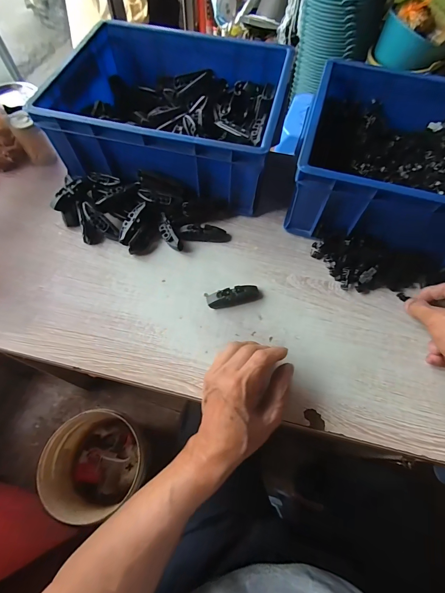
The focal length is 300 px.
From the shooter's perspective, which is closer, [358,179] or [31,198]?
[358,179]

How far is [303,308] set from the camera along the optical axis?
0.419 m

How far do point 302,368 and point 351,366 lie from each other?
0.063 m

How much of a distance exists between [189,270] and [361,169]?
11.63 inches

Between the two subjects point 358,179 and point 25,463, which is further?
point 25,463

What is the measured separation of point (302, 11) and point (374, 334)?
1435 millimetres

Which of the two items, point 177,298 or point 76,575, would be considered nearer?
point 76,575

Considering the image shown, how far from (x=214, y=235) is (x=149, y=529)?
36.7 cm

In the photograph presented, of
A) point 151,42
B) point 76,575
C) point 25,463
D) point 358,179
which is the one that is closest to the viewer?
point 76,575

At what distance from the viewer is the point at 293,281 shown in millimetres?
436

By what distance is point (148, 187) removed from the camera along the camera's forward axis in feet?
1.549

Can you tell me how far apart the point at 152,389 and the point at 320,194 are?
1.081 feet

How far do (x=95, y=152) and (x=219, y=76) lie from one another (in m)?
0.265

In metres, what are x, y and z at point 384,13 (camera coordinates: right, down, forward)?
(0.605, -1.060, 1.117)

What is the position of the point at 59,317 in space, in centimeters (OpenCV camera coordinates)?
(-21.9, 2.8, 40.3)

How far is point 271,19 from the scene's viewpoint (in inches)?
49.67

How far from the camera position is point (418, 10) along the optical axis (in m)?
1.016

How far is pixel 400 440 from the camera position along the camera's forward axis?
34.5cm

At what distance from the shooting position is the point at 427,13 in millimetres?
1023

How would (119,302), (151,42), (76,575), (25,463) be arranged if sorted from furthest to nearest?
1. (25,463)
2. (151,42)
3. (119,302)
4. (76,575)

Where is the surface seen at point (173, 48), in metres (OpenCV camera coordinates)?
(-0.082, -0.415, 0.500)

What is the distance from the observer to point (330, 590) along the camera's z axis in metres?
0.304

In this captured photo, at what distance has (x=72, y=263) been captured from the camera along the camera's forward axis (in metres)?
0.440
